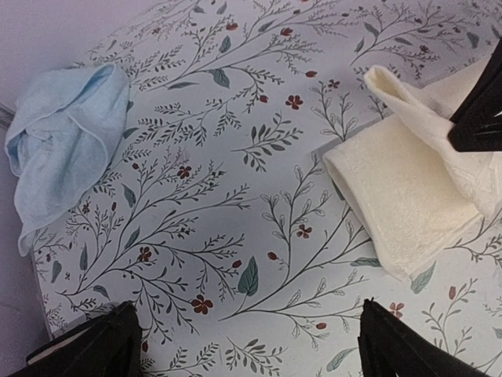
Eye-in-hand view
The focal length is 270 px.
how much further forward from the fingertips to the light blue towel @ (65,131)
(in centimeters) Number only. 23.8
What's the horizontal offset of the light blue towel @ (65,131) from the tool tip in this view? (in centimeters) left by 24.9
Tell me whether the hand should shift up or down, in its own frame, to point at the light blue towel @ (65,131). up
